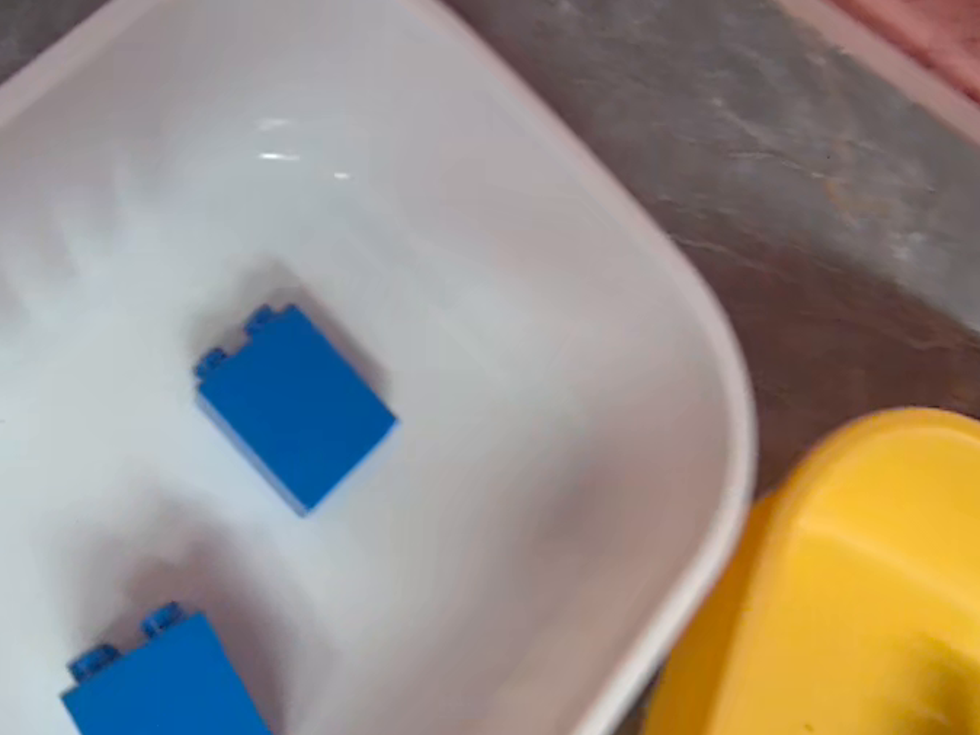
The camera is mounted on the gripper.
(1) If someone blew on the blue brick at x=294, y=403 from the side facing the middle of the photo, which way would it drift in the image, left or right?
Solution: left
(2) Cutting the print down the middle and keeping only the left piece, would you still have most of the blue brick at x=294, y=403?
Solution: yes
